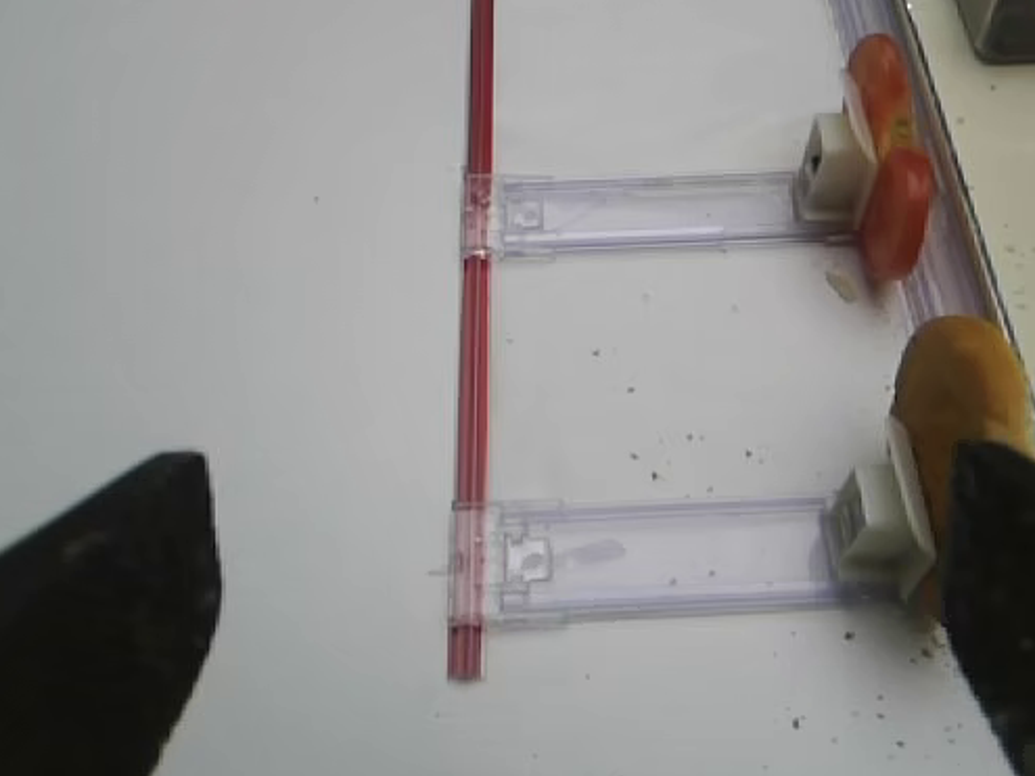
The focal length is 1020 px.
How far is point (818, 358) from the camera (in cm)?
37.0
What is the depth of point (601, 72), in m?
0.450
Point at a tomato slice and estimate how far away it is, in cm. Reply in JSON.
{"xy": [891, 235], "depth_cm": 35.0}
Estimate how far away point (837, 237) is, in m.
0.398
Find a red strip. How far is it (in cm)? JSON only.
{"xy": [473, 392], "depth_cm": 36.5}
